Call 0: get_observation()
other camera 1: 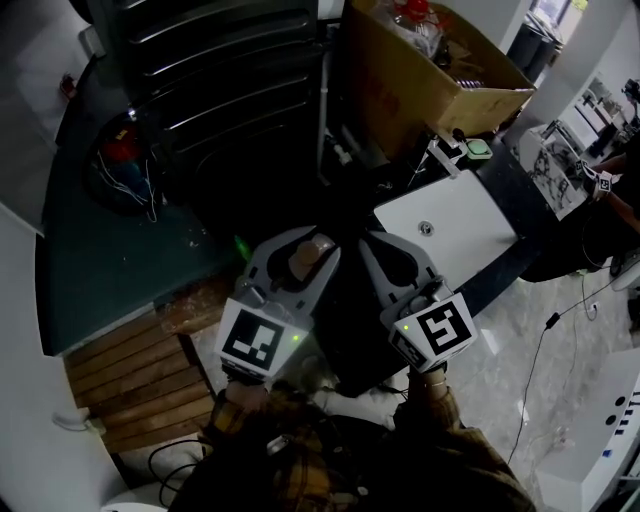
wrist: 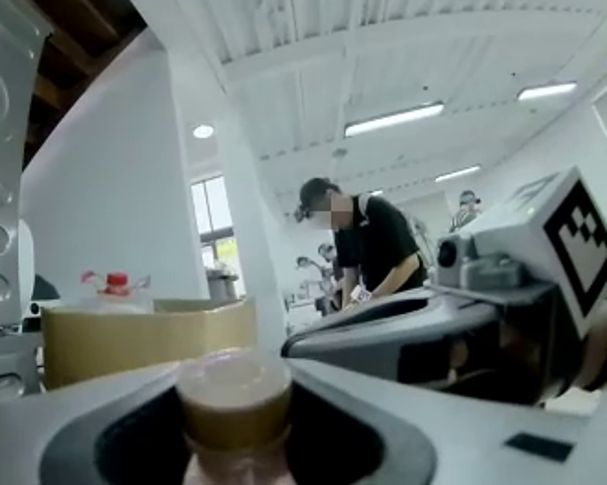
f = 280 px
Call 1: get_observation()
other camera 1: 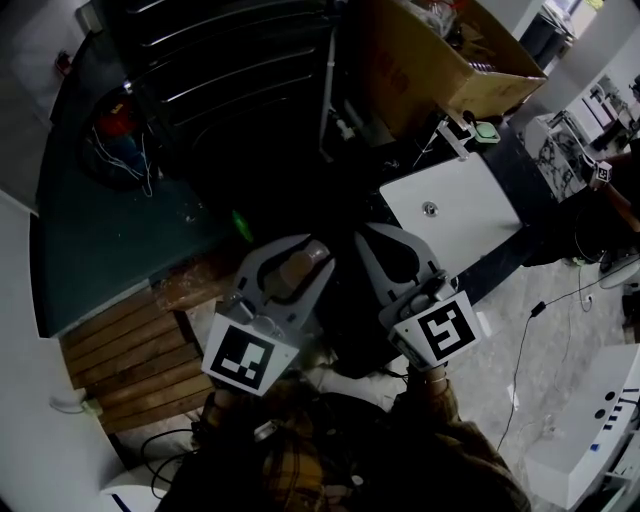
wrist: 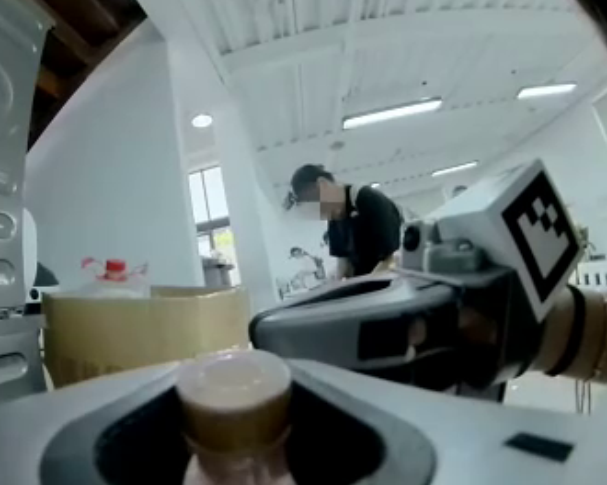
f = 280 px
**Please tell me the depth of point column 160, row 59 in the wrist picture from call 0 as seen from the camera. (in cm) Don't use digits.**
one hundred twenty-seven centimetres

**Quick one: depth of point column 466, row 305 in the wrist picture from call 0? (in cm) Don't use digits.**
fourteen centimetres

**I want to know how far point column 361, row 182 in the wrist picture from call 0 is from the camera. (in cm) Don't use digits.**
four hundred seventy-two centimetres

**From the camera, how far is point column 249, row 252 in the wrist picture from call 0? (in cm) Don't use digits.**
two hundred centimetres

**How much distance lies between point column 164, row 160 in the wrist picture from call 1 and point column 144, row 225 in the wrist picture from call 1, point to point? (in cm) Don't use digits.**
thirty-three centimetres

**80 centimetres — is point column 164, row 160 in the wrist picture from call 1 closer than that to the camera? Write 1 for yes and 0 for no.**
0

